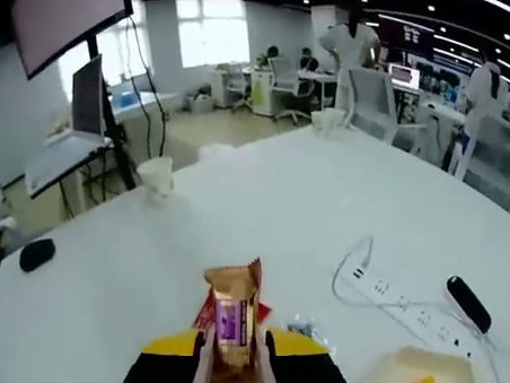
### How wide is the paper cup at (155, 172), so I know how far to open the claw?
~5.8 cm.

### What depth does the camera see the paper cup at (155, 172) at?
~44.3 cm.

